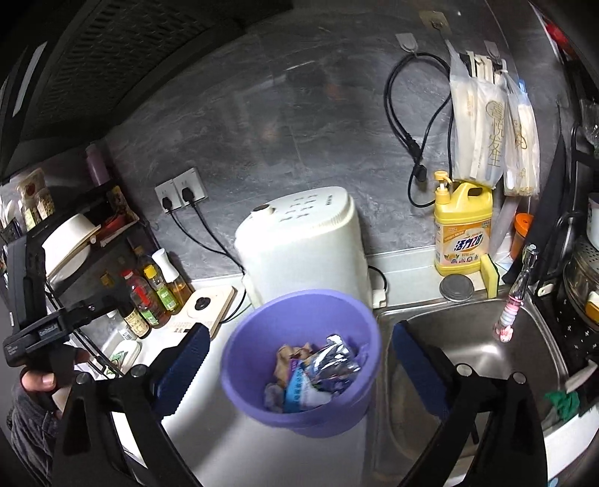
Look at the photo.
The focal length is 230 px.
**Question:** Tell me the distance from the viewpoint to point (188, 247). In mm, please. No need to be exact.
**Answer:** Point (188, 247) sits about 666 millimeters away.

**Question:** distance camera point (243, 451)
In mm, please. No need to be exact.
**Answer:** Roughly 271 millimeters from the viewpoint.

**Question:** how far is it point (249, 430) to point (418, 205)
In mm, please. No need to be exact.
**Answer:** Approximately 534 millimeters.

